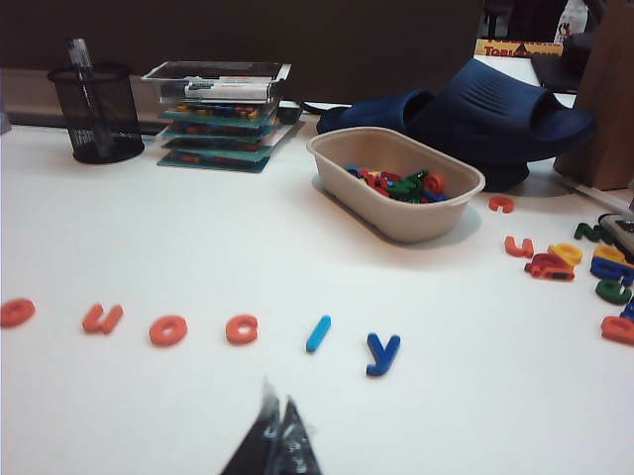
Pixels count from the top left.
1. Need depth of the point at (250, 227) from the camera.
That's 432 mm.
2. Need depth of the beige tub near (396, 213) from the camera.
That's 382 mm.
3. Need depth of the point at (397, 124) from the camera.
That's 515 mm.
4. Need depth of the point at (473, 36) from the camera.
That's 609 mm.
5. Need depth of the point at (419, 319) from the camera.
That's 329 mm.
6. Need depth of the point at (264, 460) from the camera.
That's 78 mm.
